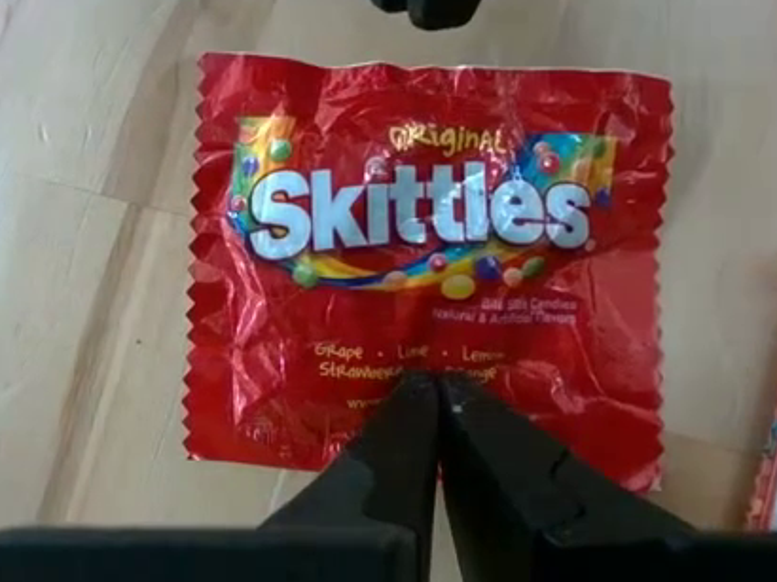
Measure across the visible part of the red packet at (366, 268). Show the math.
Physical size ~ 7.1 cm
Edges: (194, 260), (656, 282)
Size in the image = sqrt((656 - 194)**2 + (282 - 260)**2) = 463 px
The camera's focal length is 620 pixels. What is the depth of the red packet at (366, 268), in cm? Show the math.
Distance from the camera = focal length * physical size / size in the image = 620 * 7.1 / 463 = 9.5 cm
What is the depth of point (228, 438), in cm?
9.6
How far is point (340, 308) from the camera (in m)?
0.095
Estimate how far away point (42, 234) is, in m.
0.107
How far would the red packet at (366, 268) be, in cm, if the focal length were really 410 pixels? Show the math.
Distance from the camera = focal length * physical size / size in the image = 410 * 7.1 / 463 = 6.3 cm
